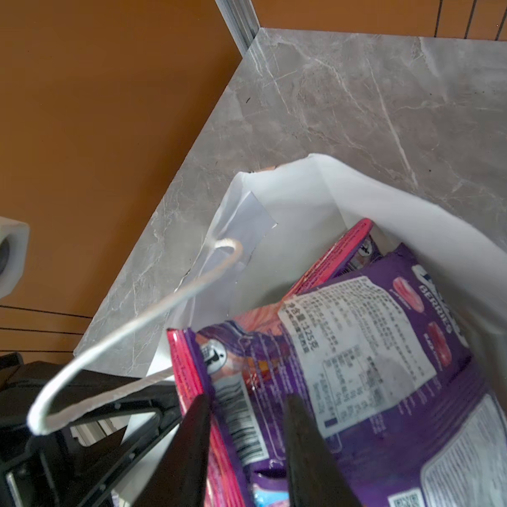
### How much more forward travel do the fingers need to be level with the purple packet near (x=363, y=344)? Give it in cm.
2.3

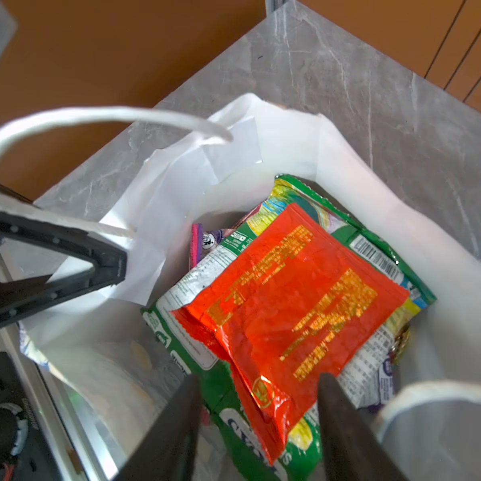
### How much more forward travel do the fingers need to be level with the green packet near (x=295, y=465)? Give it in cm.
0.8

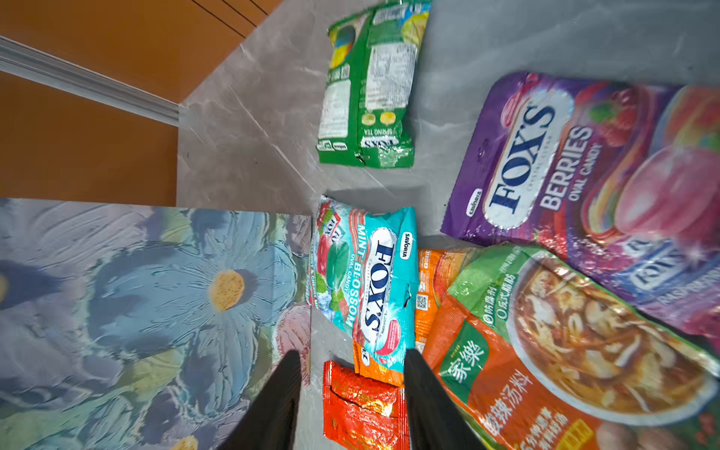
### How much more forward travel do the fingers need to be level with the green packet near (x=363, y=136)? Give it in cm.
22.3

